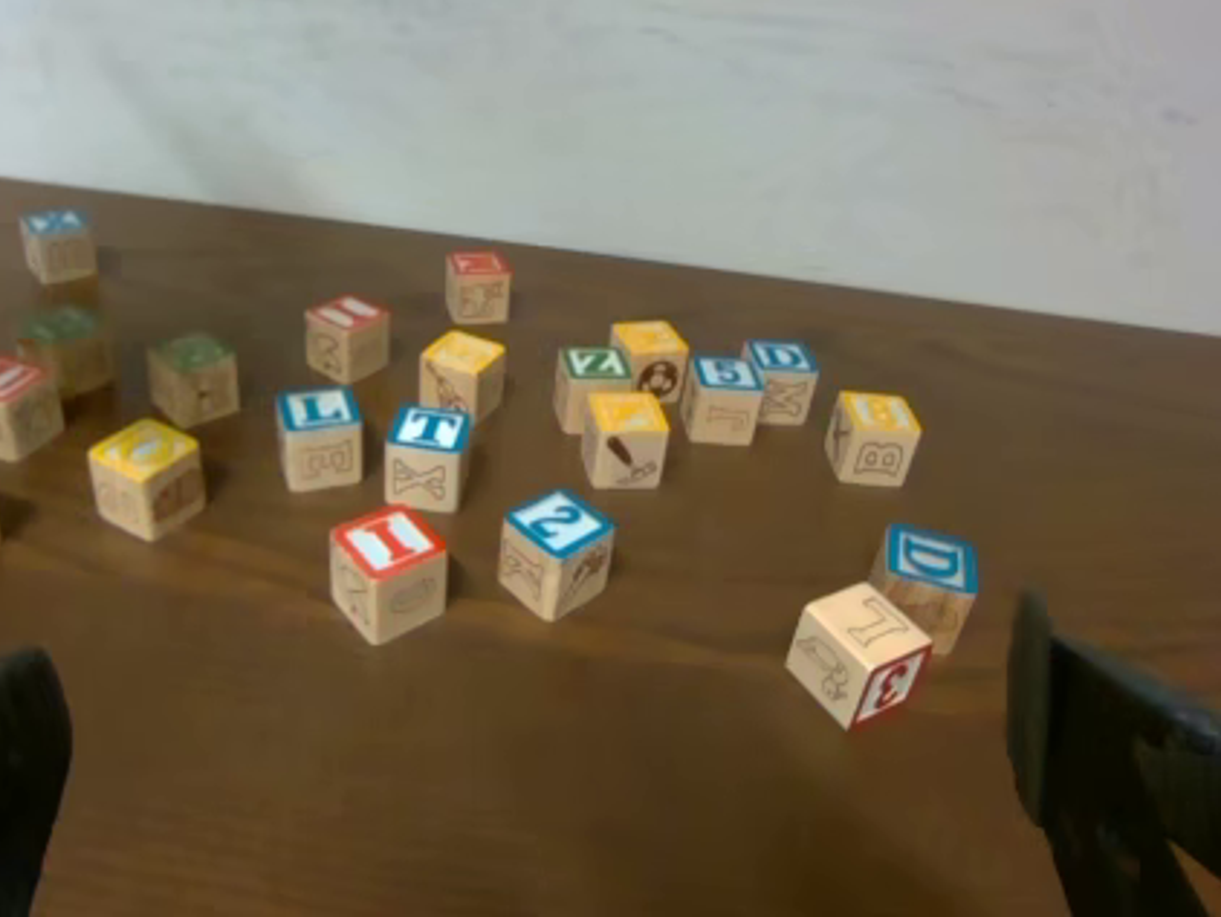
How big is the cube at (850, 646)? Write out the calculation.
Physical span ~ 4.5 cm
Edges: (809, 605), (905, 701)
Span in the image = sqrt((905 - 809)**2 + (701 - 605)**2) = 136 px
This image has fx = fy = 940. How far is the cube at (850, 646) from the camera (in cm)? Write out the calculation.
Distance = focal length * physical span / span in the image = 940 * 4.5 / 136 = 31.1 cm
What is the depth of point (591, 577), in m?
0.337
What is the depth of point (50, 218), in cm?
51.3
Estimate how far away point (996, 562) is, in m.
0.386
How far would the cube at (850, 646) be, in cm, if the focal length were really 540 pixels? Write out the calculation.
Distance = focal length * physical span / span in the image = 540 * 4.5 / 136 = 17.9 cm
